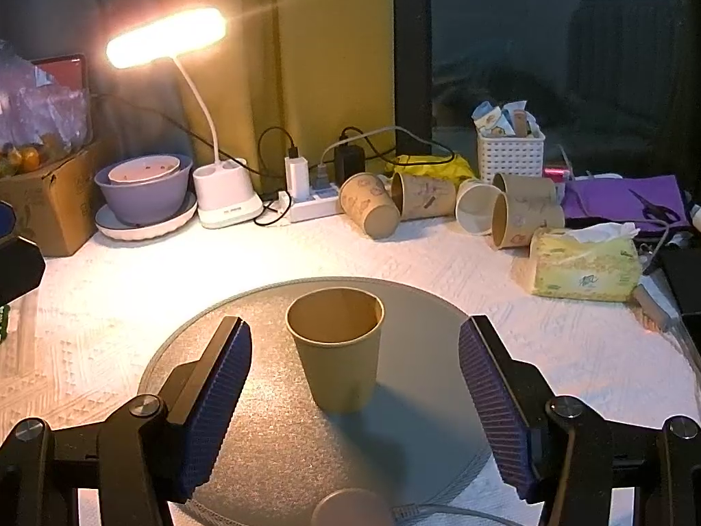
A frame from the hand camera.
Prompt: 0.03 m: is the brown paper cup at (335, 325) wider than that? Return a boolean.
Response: True

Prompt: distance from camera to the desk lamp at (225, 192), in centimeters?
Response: 65.2

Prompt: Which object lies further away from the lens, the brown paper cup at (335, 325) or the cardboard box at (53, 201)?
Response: cardboard box

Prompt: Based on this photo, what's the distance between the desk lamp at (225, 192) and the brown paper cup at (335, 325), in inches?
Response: 15.8

